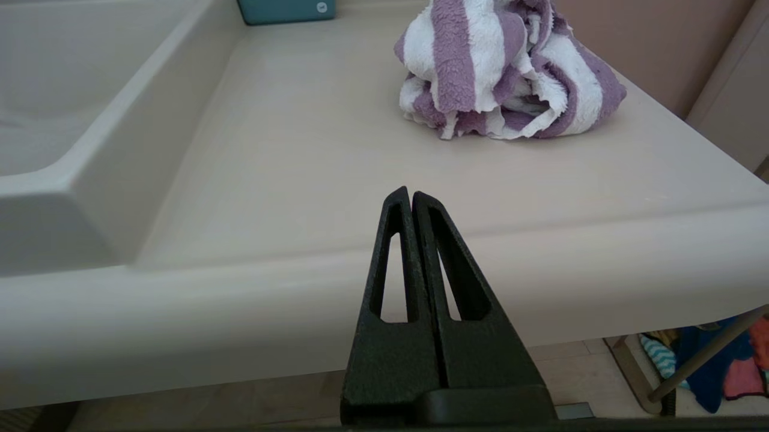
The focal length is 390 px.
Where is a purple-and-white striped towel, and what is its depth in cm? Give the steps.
Position in the image: (508, 81)
Edge pixels: (408, 69), (611, 69)
Size in pixels = 611 - 408 = 203 px
Real size ~ 13.7 cm
Depth = focal length * real size / size in pixels = 390 * 13.7 / 203 = 26.3 cm
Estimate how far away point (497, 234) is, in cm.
20.1
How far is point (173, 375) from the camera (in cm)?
19.8
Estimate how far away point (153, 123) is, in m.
0.238
